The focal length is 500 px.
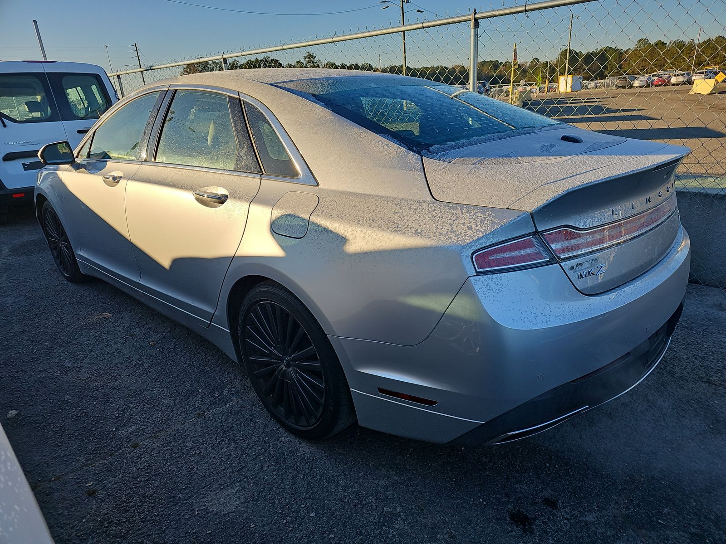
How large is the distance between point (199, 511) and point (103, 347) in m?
1.78

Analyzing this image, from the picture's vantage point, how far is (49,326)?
12.0 feet

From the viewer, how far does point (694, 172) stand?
4082mm

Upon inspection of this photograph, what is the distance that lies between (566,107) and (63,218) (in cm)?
435

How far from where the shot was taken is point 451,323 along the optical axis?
1.56 metres

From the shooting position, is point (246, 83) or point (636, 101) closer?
point (246, 83)

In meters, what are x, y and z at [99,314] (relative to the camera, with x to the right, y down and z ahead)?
(-1.99, 0.32, 3.80)

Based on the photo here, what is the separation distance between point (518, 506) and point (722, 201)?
2834 mm

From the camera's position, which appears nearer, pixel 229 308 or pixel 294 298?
pixel 294 298

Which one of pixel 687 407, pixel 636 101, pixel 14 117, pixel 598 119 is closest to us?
pixel 687 407

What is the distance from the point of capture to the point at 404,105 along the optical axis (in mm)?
2357

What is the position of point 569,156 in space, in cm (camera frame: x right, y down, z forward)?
(76, -42, 185)

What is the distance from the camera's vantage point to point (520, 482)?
2.01 m

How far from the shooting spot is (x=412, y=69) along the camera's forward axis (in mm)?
5199

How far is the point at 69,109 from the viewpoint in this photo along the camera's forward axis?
6.96m

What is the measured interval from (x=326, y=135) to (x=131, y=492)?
5.45 feet

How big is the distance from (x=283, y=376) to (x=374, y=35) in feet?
12.7

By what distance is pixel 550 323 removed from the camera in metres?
1.52

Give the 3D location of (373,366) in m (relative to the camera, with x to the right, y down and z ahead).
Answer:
(0.04, 0.34, 1.81)

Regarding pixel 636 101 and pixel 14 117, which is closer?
pixel 636 101

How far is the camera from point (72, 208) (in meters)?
3.82

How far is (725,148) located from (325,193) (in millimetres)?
10648

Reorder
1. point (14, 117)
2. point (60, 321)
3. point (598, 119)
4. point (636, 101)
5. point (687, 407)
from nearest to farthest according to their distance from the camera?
1. point (687, 407)
2. point (60, 321)
3. point (636, 101)
4. point (14, 117)
5. point (598, 119)
